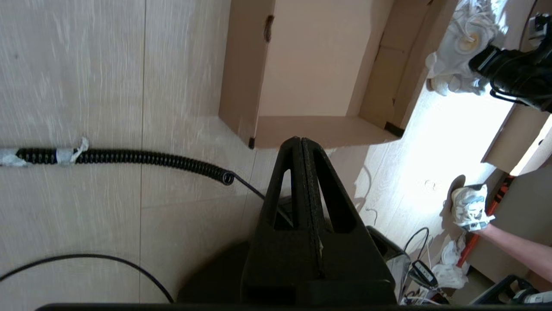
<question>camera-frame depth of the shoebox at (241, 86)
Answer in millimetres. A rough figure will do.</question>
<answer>392 mm</answer>
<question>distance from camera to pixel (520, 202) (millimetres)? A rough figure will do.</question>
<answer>1332 mm</answer>
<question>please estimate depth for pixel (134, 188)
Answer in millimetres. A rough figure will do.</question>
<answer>466 mm</answer>
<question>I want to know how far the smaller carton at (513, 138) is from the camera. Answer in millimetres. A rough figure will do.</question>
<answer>1057 mm</answer>
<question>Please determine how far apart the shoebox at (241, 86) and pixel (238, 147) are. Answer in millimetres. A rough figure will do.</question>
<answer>157 mm</answer>
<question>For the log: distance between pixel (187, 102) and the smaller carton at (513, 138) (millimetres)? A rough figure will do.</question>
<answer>1216 mm</answer>
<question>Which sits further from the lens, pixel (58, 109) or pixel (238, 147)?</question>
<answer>pixel (238, 147)</answer>
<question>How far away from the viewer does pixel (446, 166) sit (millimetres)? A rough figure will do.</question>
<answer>989 mm</answer>
